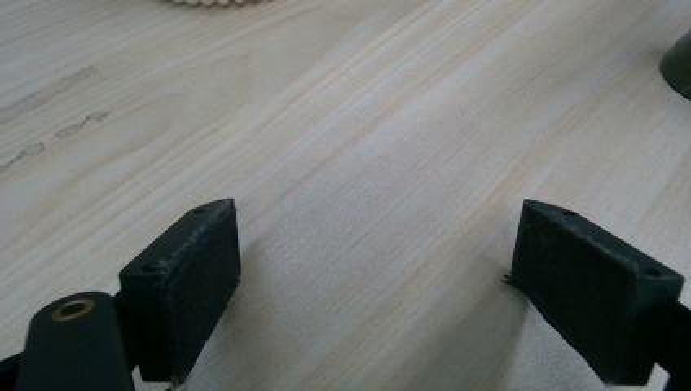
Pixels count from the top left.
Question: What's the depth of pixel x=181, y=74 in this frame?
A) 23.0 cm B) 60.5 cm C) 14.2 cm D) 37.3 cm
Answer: C)

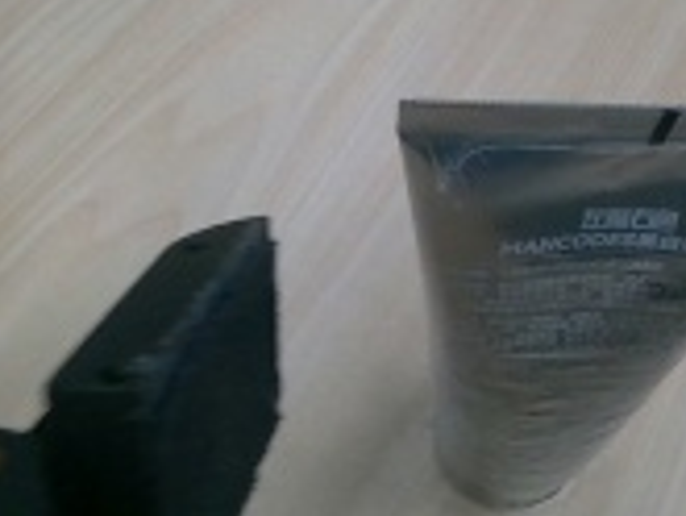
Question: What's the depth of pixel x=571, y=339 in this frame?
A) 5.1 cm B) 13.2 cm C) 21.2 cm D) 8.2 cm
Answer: B)

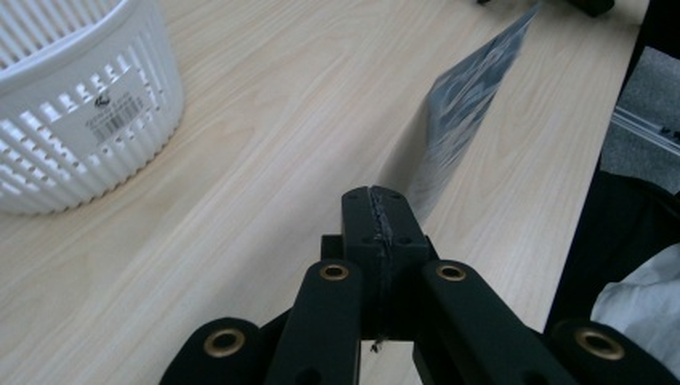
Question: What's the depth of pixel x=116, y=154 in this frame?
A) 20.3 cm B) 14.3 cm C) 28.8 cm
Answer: A)

